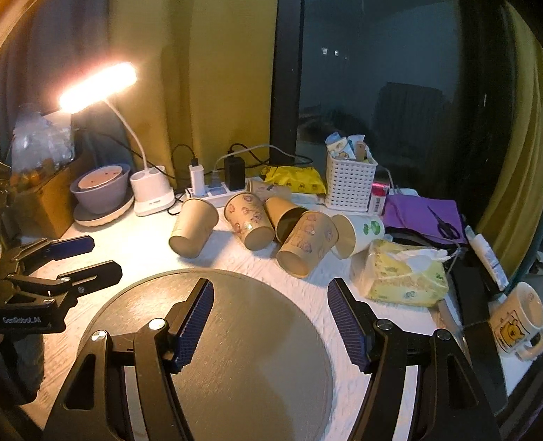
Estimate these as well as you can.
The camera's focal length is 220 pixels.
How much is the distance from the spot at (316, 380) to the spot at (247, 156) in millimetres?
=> around 445mm
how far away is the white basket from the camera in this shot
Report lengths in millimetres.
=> around 431mm
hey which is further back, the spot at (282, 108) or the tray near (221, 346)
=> the spot at (282, 108)
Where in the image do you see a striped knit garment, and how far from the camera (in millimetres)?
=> I can't find the striped knit garment in this picture.
